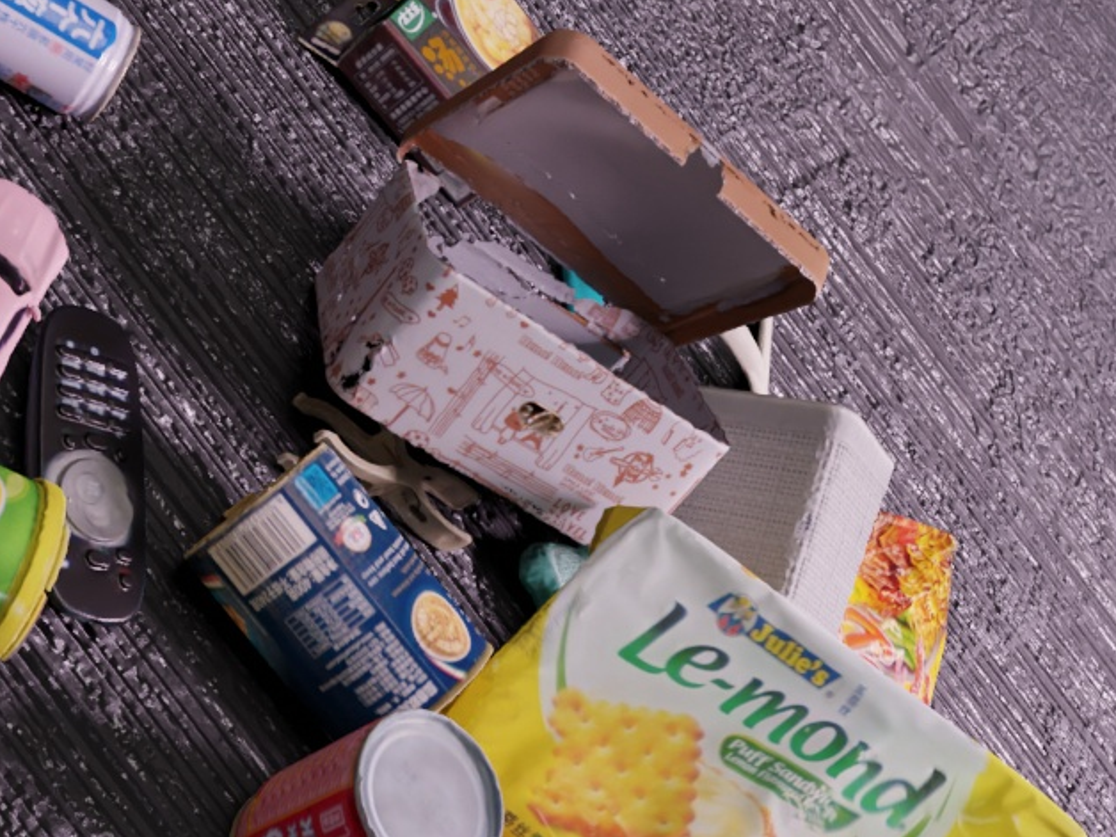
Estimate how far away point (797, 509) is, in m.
0.75
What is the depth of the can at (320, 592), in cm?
65.9
